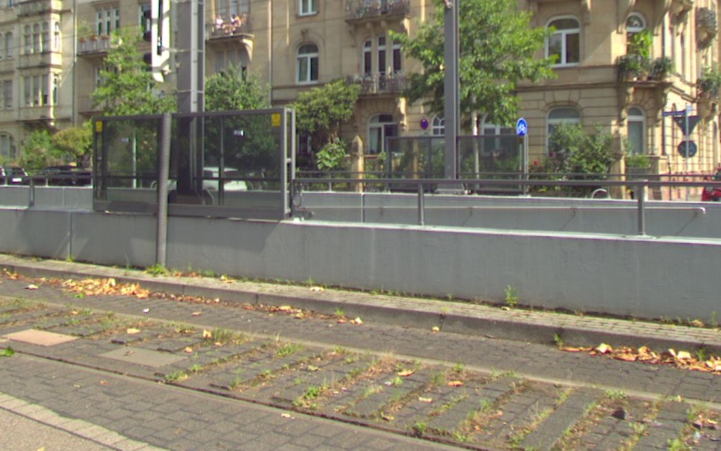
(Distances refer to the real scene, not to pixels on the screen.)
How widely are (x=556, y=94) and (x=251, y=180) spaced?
27158mm

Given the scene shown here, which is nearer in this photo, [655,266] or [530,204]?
[655,266]

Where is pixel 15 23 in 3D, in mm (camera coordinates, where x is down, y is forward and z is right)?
(-13768, 51457, -24456)

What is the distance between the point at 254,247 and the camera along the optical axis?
8378mm

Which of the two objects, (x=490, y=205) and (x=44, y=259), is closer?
(x=44, y=259)

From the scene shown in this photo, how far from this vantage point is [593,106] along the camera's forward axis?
108ft

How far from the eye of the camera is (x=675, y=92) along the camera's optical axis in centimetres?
3475

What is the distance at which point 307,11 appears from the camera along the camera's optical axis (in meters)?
40.0

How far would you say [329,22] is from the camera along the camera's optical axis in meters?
38.9

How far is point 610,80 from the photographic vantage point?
106 ft

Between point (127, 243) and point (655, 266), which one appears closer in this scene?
point (655, 266)

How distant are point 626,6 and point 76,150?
28.4 m

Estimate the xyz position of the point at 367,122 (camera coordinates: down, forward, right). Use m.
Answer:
(-4.99, 38.21, 0.29)

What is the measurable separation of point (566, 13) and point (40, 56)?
3412 cm

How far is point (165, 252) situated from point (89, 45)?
4205 cm

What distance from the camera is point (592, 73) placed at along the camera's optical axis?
32690mm

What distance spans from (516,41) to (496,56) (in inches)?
33.9

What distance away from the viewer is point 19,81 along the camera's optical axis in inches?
1973

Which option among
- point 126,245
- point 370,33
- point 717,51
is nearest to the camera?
point 126,245

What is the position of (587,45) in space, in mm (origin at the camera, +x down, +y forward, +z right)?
(-7372, 32660, 9467)

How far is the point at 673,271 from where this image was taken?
637cm

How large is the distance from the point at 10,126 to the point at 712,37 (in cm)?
4478

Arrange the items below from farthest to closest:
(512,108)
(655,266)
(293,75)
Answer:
1. (293,75)
2. (512,108)
3. (655,266)
